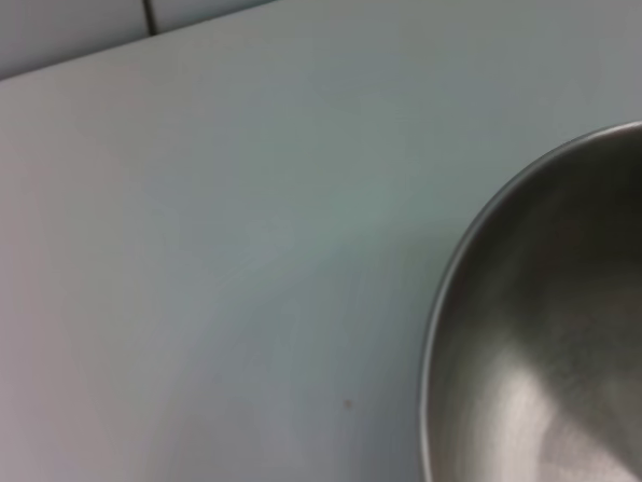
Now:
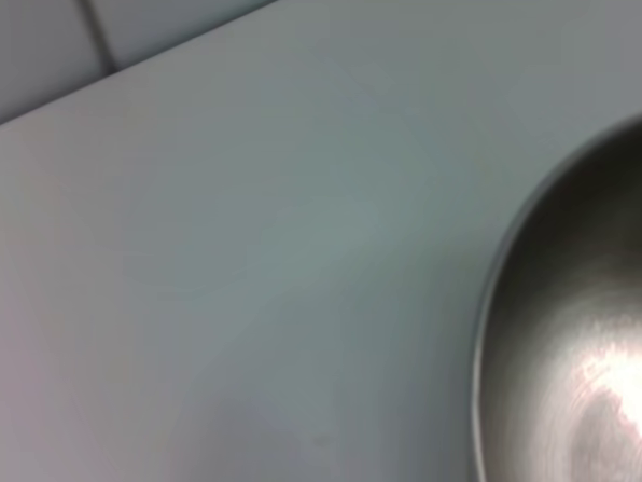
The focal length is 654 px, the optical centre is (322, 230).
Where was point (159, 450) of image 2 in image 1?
[170, 402]
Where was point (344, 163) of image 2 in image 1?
[375, 147]
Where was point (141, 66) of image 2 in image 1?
[184, 31]
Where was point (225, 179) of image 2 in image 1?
[257, 149]
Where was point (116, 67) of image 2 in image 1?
[157, 30]
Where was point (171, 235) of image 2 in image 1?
[200, 196]
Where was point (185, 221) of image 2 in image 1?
[214, 184]
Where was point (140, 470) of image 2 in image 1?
[149, 420]
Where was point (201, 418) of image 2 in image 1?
[215, 376]
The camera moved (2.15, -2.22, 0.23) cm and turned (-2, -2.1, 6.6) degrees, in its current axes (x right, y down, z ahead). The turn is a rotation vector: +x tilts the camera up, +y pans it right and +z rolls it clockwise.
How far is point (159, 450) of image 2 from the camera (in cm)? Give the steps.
In image 1: (170, 402)
Lens distortion: small
Without the rotation = (170, 402) rotated by (2, 2.1, -6.6) degrees = (215, 391)
Disparity in y = 391 - 450 = -59 px
Pixels from centre = 391 - 230 = 161 px
Depth = (focal length * move down - pixels from centre * move ahead) / disparity = (654 * (-2.22) - 161 * 0.23) / (-59) = (-1451.88 - 37.03) / (-59) = -1488.91 / (-59) = 25.2 cm
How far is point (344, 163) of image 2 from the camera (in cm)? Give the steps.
In image 1: (375, 147)
Lens distortion: small
Without the rotation = (375, 147) rotated by (2, 2.1, -6.6) degrees = (388, 116)
Disparity in y = 116 - 163 = -47 px
Pixels from centre = 116 - 230 = -114 px
Depth = (focal length * move down - pixels from centre * move ahead) / disparity = (654 * (-2.22) - (-114) * 0.23) / (-47) = (-1451.88 - (-26.22)) / (-47) = -1425.66 / (-47) = 30.3 cm
